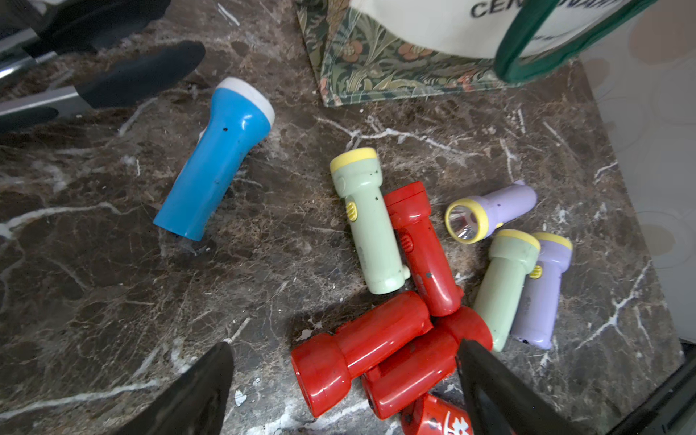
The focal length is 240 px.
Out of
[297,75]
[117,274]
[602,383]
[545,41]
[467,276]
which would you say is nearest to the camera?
[117,274]

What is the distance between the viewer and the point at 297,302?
0.21 metres

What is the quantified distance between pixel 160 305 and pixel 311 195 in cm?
14.2

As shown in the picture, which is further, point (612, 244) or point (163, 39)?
point (612, 244)

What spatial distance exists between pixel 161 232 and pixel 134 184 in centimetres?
4.0

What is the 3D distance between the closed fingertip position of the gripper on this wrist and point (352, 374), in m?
0.10

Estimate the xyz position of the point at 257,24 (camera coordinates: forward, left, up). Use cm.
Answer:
(25.0, 9.0, 18.6)

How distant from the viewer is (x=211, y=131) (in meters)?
0.18

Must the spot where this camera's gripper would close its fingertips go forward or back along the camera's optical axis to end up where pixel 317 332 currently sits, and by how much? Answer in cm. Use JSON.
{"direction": "forward", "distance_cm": 11.8}

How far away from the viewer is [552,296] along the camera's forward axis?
0.885ft

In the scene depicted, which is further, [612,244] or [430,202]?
[612,244]

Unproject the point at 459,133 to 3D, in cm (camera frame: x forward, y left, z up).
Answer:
(32.0, -15.1, 10.3)

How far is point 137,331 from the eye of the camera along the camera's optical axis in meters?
0.17

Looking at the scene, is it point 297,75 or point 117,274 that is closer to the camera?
point 117,274

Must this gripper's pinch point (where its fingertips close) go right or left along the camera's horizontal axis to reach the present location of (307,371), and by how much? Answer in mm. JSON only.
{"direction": "left", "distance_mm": 26}

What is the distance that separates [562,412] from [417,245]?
281 millimetres

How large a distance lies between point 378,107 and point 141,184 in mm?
239

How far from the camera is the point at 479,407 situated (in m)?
0.08

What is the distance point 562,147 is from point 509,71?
0.31 m

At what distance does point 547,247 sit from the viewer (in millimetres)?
282

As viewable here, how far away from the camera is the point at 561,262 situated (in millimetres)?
278

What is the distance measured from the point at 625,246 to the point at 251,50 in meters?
0.61

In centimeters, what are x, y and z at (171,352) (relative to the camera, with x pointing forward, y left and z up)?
(17.7, 12.6, -9.2)

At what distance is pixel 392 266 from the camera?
211mm

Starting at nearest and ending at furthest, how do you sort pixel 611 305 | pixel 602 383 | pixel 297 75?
1. pixel 297 75
2. pixel 602 383
3. pixel 611 305

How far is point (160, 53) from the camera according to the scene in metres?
0.18

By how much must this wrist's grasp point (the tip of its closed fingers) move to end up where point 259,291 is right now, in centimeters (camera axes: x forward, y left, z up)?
(10.9, 7.1, -0.7)
